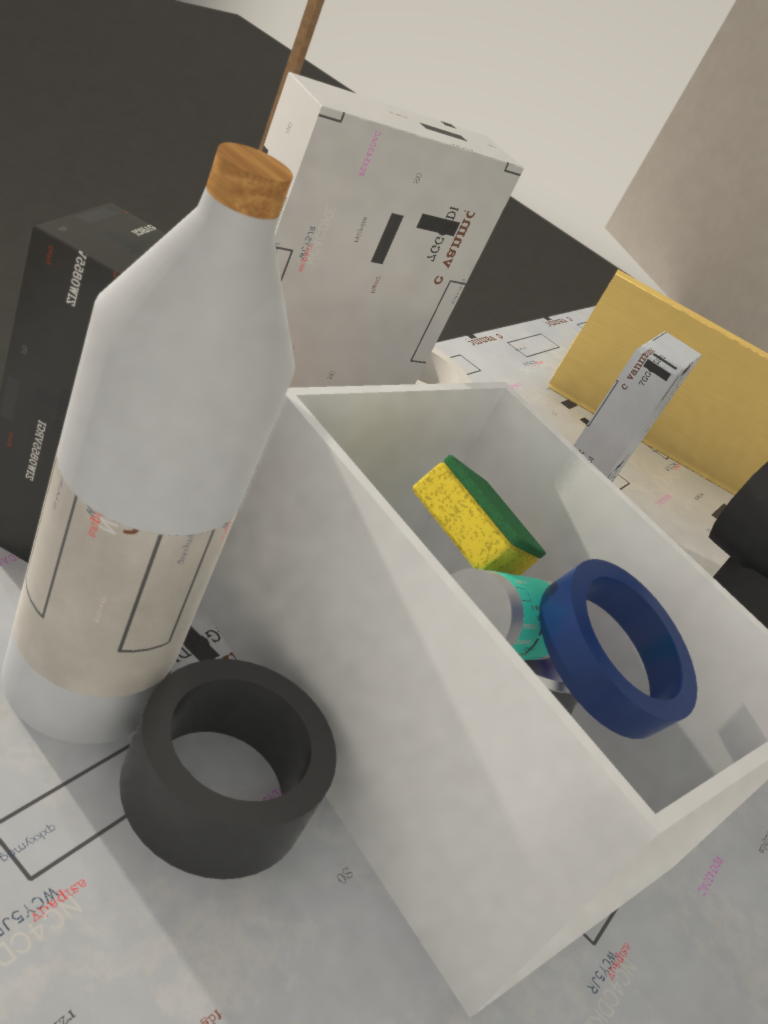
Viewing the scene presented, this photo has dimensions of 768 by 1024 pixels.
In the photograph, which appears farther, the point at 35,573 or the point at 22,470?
the point at 22,470

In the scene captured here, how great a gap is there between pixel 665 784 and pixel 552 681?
11.7cm

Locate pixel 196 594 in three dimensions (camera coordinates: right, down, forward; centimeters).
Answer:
(-9.4, 4.1, 45.3)

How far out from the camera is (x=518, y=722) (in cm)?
41.1

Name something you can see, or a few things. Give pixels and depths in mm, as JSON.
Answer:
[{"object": "laptop", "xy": [706, 404], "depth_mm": 1014}]

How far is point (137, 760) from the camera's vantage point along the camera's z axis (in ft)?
1.481

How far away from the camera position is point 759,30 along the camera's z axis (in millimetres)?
4738

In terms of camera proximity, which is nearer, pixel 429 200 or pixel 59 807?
pixel 59 807

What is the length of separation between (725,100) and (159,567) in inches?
210.93

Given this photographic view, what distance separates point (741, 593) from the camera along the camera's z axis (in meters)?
0.662

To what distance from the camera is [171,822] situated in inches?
17.29

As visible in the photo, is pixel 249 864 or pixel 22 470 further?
pixel 22 470

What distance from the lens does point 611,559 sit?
1.942 ft

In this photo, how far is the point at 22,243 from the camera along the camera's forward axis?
2580 mm

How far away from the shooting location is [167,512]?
15.56 inches

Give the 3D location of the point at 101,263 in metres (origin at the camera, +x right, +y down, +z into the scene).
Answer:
(-0.141, -0.124, 0.452)

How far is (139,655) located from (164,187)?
3.194 m

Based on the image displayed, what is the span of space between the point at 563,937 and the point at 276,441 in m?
0.301
